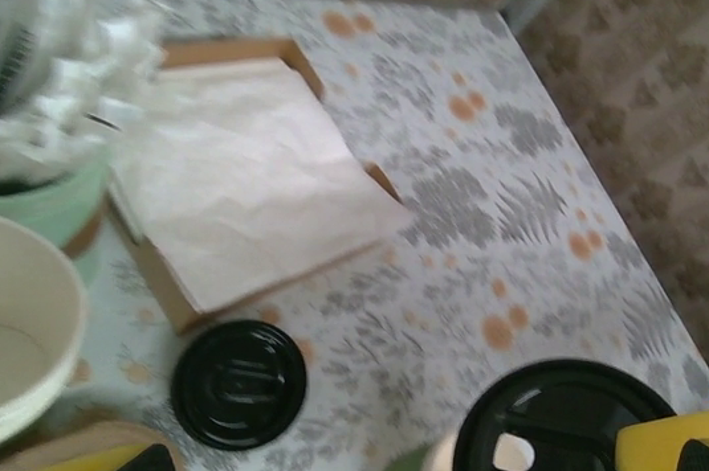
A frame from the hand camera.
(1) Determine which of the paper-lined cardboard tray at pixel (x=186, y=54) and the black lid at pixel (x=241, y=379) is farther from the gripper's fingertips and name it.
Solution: the paper-lined cardboard tray
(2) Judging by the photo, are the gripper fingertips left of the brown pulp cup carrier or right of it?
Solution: right
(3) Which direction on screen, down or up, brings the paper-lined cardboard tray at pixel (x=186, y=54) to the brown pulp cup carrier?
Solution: down
